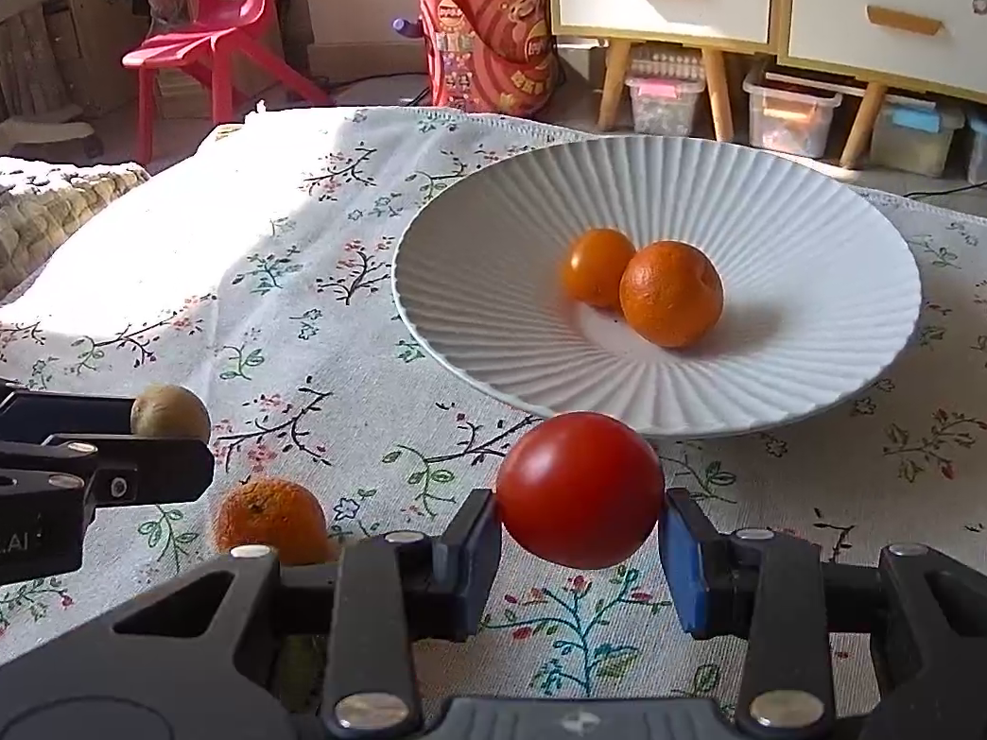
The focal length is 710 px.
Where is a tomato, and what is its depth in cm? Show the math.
Pixel: (581, 490)
Opposite edges: (546, 559), (616, 420)
Size in the image = √((616 − 546)² + (559 − 420)²) = 156 px
Physical size ≈ 3.0 cm
Distance = focal length × physical size ÷ size in the image = 710 × 3.0 ÷ 156 = 13.7 cm
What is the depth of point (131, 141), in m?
1.403
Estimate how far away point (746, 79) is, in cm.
112.7
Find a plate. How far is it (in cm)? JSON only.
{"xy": [773, 400], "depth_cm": 21.2}
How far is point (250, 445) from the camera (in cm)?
24.0
